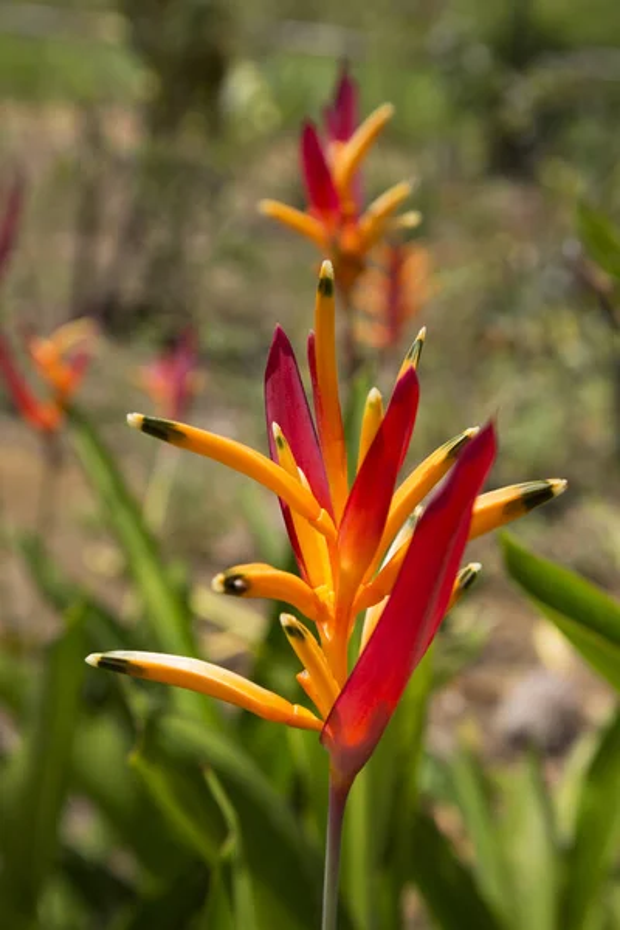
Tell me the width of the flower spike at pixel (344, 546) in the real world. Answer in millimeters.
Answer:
130 mm
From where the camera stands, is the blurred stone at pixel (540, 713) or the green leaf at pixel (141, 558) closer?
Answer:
the green leaf
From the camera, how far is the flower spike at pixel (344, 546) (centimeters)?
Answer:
41 cm
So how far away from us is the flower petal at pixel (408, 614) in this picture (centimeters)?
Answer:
40 cm
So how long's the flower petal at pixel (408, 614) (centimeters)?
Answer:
9 cm
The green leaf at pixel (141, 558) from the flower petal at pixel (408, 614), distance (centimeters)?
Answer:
34 cm
